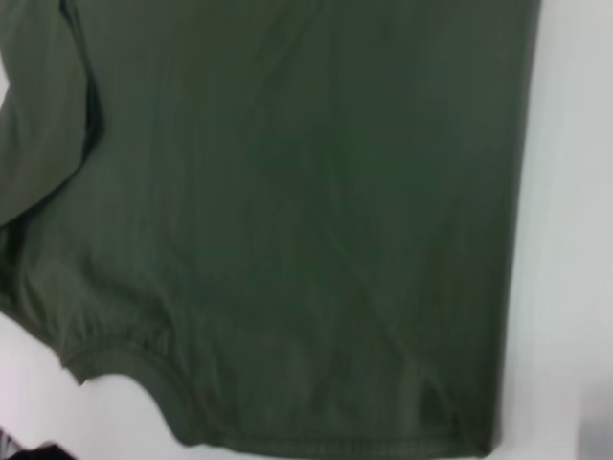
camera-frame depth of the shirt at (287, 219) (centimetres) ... 30.0
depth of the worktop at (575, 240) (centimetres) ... 20.9
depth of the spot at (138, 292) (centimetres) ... 39.2
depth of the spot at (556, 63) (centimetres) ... 21.3
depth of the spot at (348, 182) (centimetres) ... 27.3
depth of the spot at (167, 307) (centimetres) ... 37.0
